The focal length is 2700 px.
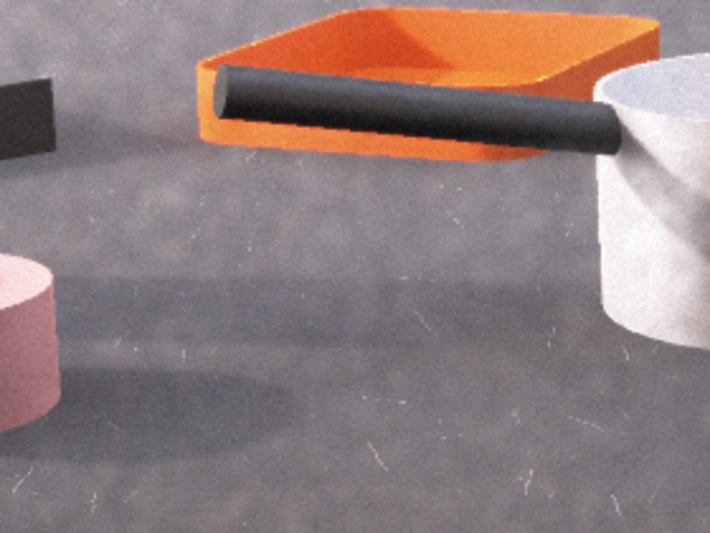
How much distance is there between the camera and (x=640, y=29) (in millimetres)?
1648

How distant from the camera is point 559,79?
4.882ft

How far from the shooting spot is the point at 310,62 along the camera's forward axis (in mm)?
1679

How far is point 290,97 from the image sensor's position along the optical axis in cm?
107.1

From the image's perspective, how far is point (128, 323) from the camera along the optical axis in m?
1.174

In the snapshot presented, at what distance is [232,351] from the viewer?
1126mm

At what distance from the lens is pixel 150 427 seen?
40.53 inches
